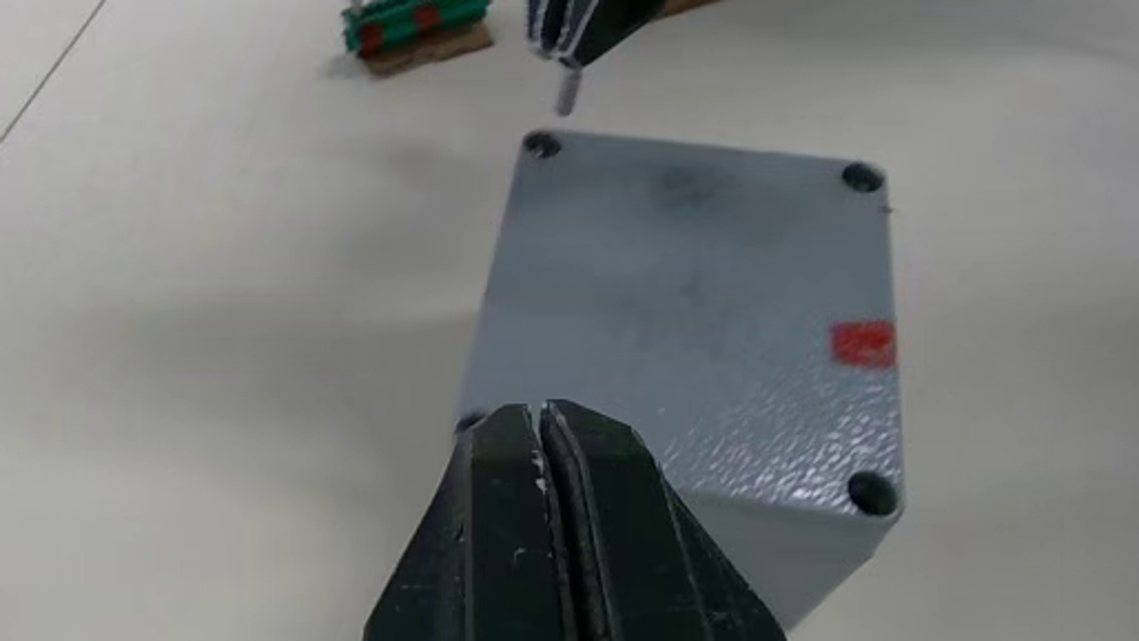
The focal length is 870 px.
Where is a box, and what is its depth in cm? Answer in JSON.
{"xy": [785, 542], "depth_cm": 12.7}
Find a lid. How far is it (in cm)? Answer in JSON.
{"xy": [699, 276], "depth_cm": 14.3}
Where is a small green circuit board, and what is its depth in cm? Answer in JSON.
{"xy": [415, 21], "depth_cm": 24.8}
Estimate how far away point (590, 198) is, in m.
0.153
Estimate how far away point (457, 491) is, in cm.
7.4
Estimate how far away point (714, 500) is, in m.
0.122
